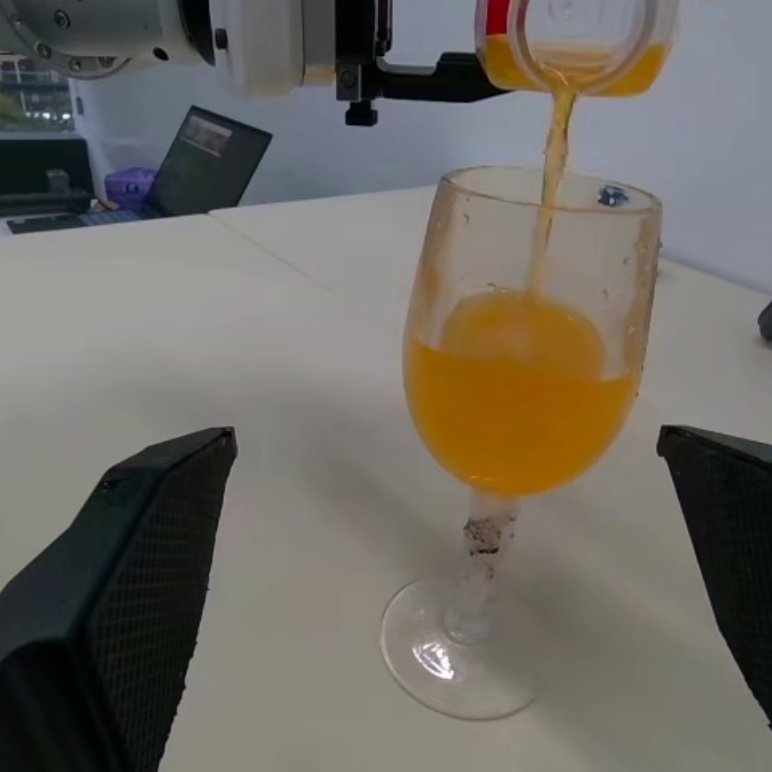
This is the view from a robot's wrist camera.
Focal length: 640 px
**Question:** is the drink at pixel 515,409 over 30 millimetres wide
1: No
2: Yes
**Answer:** 2

**Question:** Where along the depth axis is the drink at pixel 515,409, counting from the camera?
1: 61 millimetres
2: 168 millimetres
3: 101 millimetres
**Answer:** 2

